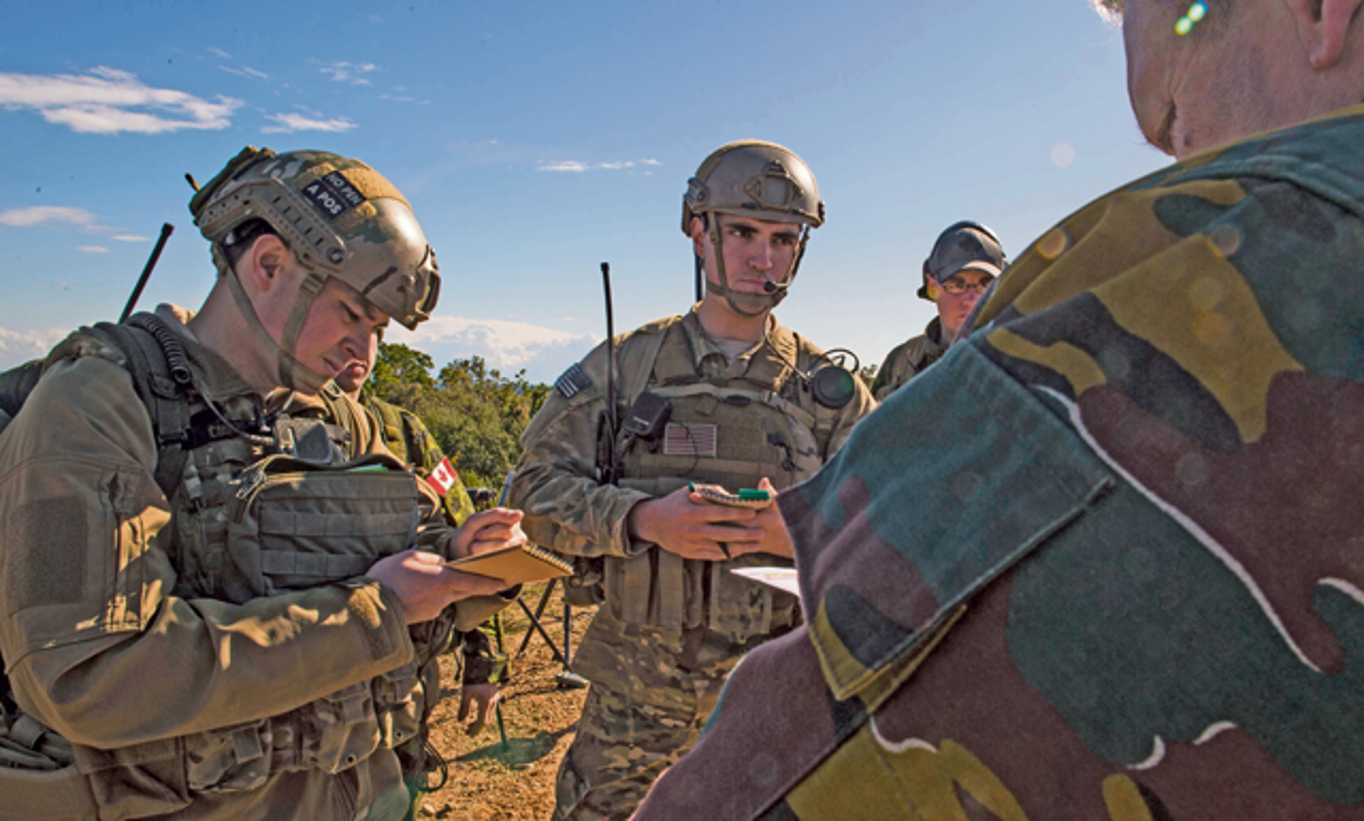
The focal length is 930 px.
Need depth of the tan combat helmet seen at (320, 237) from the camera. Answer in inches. 40.7in
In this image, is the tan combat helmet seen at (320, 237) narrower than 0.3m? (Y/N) Y
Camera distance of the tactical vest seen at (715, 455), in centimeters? 144.1cm
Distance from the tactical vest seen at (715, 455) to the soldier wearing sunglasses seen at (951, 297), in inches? 37.3in
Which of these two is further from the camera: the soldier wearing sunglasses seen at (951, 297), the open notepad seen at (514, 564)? The soldier wearing sunglasses
